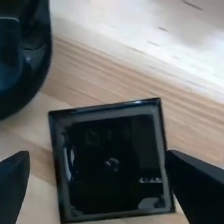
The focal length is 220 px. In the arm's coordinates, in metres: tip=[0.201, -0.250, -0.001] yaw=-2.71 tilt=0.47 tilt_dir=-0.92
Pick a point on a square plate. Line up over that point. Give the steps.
Square plate: at (110, 158)
Going straight down, the gripper lands at: (101, 157)
Gap right in the picture ≈ 0.004 m
Gap up in the picture ≈ -0.001 m
Picture right, in the arm's axes = (cos(yaw), sin(yaw)) = (cos(-2.71), sin(-2.71)) = (-0.908, -0.418)
Picture up, in the arm's axes = (-sin(yaw), cos(yaw)) = (0.418, -0.908)
Move = gap right · picture right + gap up · picture up = 0.004 · (-0.908, -0.418) + (-0.001) · (0.418, -0.908) = (-0.004, -0.001) m
Goal = tip + move = (0.201, -0.250) + (-0.004, -0.001) = (0.197, -0.251) m
Distance to move = √((-0.004)² + (-0.001)²) = 0.004 m
Lined up to begin with (within 0.02 m)? 0.004 < 0.02, so yes
